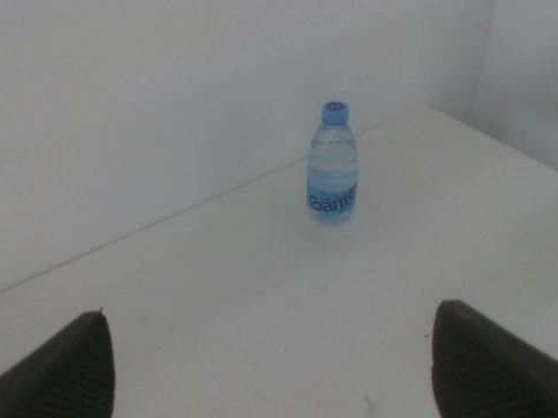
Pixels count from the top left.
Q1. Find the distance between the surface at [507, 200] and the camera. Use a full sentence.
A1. The surface at [507, 200] appears at a camera distance of 72.3 centimetres.

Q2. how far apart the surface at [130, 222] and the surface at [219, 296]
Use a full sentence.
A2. The distance from the surface at [130, 222] to the surface at [219, 296] is 17.3 centimetres.

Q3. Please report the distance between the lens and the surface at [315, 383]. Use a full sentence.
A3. The surface at [315, 383] has a depth from the camera of 52.9 centimetres.

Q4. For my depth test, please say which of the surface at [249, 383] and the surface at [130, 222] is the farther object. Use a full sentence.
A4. Of the surface at [249, 383] and the surface at [130, 222], the one with the larger depth is the surface at [130, 222].

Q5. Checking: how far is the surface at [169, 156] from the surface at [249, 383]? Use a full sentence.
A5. The distance from the surface at [169, 156] to the surface at [249, 383] is 30.5 centimetres.

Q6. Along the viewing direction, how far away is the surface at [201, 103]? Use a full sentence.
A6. From the viewpoint of this photo, the surface at [201, 103] is 65.9 centimetres away.

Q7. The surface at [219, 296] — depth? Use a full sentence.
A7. The camera sees the surface at [219, 296] at a depth of 62.0 centimetres.

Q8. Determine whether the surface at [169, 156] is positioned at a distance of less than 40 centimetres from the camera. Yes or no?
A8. no

